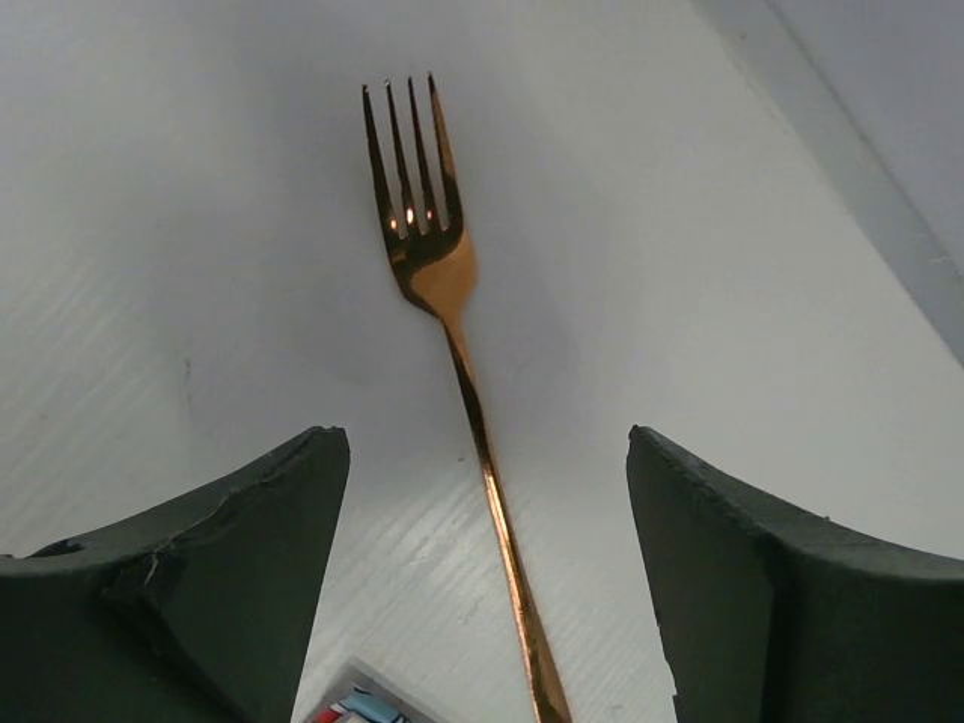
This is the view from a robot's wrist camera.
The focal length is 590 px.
[request] Is the gold utensil on the left or right of the gripper as seen in the photo?
(A) left
(B) right
[reply] A
